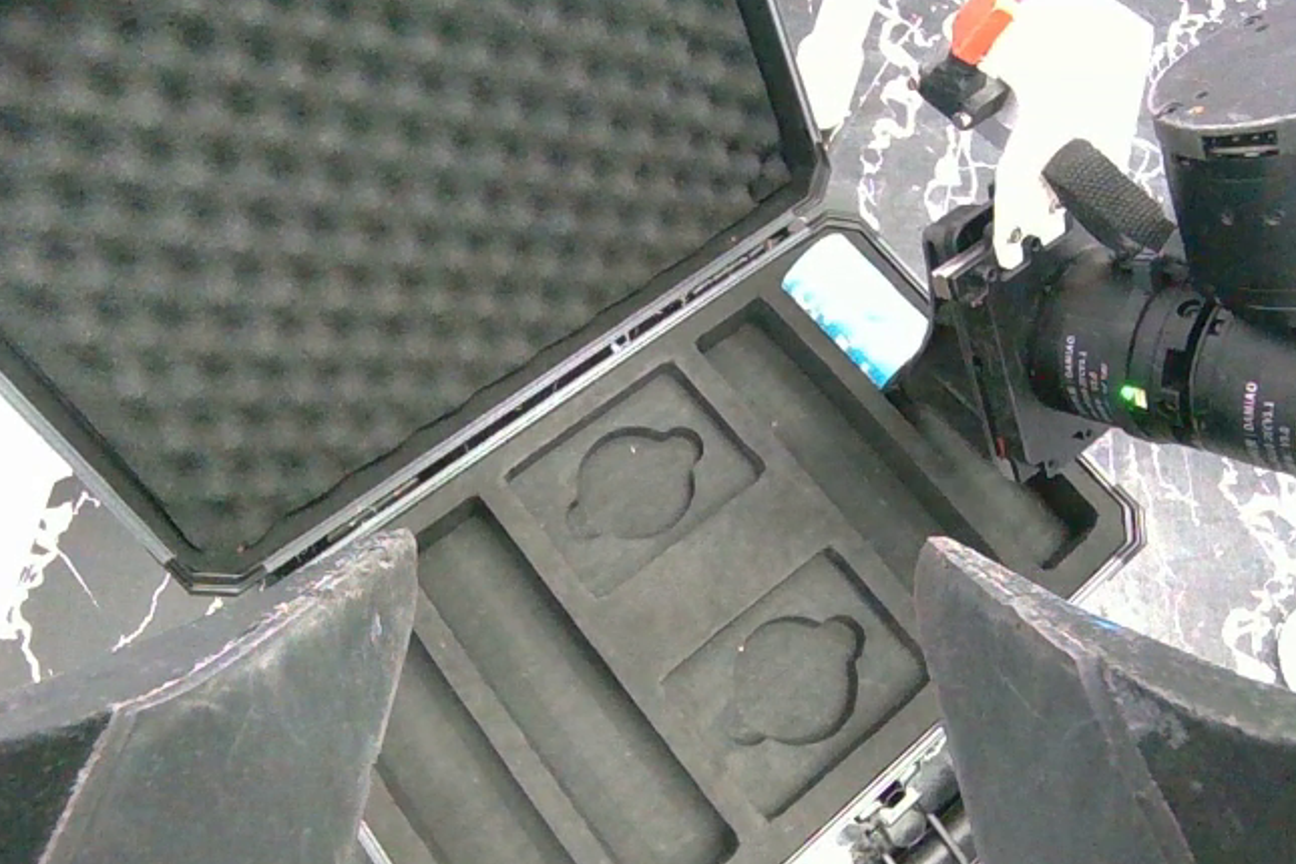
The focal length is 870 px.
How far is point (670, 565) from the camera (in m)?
0.355
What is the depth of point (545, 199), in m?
0.374
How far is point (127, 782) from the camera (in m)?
0.071
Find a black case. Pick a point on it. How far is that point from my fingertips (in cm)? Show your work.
Where the fingertips would meet: pixel (661, 556), depth: about 14.9 cm
Black case: pixel (350, 224), depth: about 33.9 cm
Ahead = object depth - fingertip depth = 33.9 - 14.9 = 19.0 cm
Right of the fingertips: about -12.5 cm
Down from the fingertips: about -10.7 cm
Straight-line distance = sqrt(ahead^2 + right^2 + down^2) = sqrt(19.0^2 + (-12.5)^2 + (-10.7)^2) = 25.1 cm
